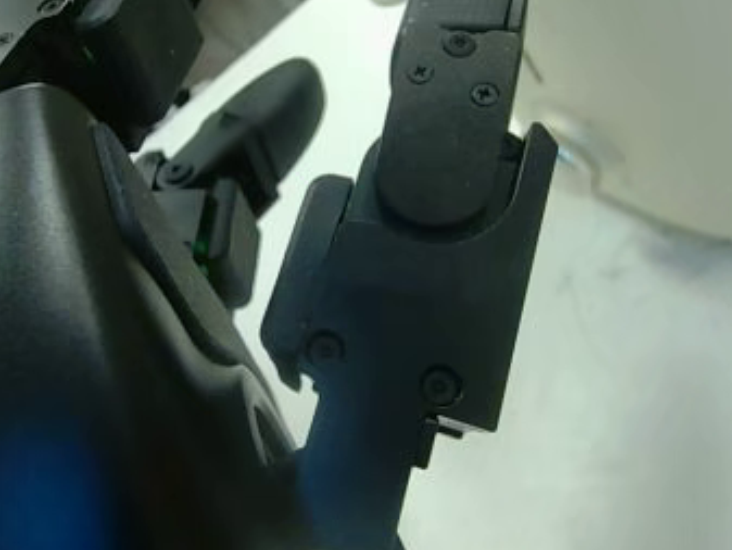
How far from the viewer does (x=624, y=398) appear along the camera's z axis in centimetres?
20.1

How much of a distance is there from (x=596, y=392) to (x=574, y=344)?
2.0cm

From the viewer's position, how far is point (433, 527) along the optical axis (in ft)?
0.71

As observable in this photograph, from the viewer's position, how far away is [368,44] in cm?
47.4

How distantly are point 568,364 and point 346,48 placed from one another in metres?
0.35

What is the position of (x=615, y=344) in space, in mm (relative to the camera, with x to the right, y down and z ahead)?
(78, 22, 213)

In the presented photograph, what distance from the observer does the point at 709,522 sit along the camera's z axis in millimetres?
169

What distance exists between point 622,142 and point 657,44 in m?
0.04

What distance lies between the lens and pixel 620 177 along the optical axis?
20.4 centimetres

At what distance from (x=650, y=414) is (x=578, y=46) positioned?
0.10m

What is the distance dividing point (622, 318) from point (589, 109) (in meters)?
0.07

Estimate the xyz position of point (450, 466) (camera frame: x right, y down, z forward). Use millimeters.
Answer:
(28, 65, 226)

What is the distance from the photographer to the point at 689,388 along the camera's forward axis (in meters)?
0.19

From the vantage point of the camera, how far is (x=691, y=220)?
0.655 ft

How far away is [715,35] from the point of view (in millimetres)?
153

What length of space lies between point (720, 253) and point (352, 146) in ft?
0.77

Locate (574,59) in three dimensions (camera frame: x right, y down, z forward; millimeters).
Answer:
(53, -55, 170)

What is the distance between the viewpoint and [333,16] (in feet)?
1.83

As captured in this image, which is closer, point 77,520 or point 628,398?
point 77,520
